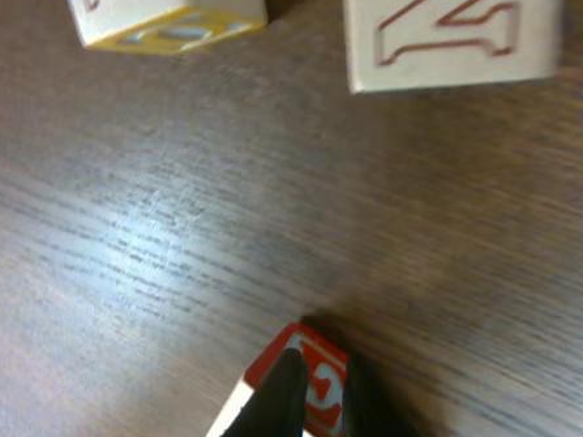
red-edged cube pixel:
column 325, row 371
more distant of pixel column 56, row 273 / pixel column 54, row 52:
pixel column 56, row 273
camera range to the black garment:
not visible
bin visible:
no
